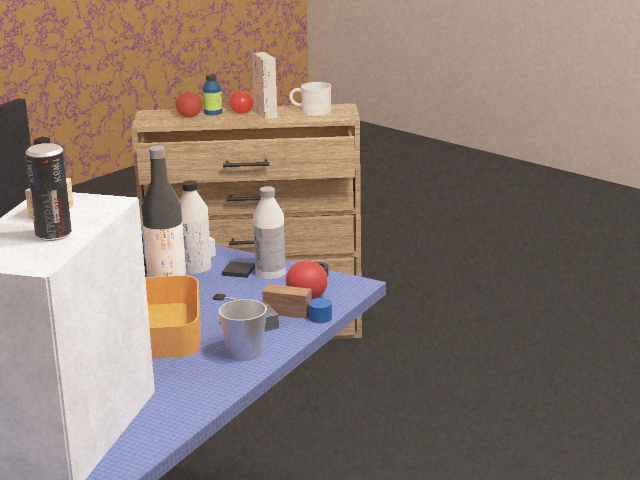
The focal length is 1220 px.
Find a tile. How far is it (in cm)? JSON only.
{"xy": [238, 269], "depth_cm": 250.1}
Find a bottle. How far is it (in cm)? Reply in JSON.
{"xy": [269, 236], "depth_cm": 244.1}
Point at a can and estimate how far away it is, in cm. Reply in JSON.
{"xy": [48, 191], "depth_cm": 174.2}
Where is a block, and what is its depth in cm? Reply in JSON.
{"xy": [288, 300], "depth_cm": 230.1}
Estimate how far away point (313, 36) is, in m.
5.87
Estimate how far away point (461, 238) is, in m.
4.45
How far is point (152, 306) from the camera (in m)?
2.36
